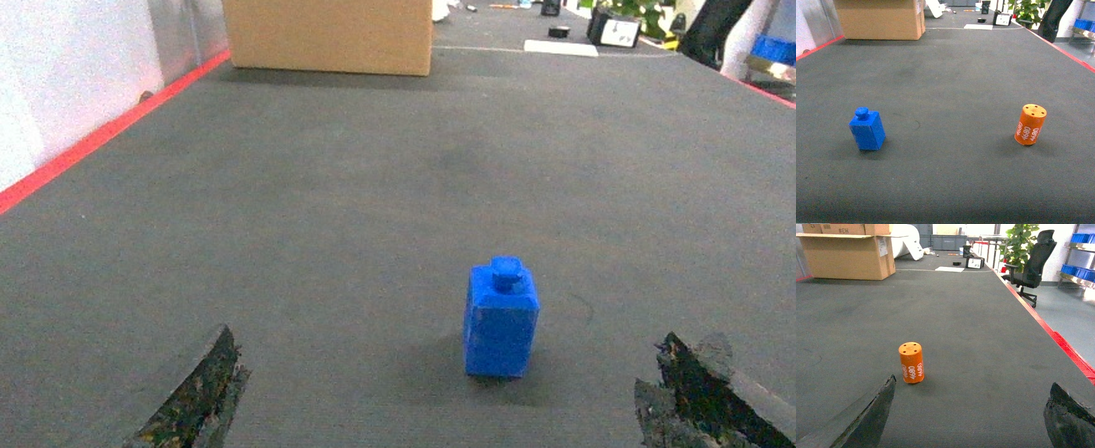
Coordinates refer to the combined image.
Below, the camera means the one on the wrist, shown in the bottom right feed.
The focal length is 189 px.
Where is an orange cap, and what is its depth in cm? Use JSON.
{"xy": [911, 362], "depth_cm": 36.8}
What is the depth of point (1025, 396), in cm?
37.8
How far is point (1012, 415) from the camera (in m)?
0.341
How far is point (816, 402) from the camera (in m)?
0.358
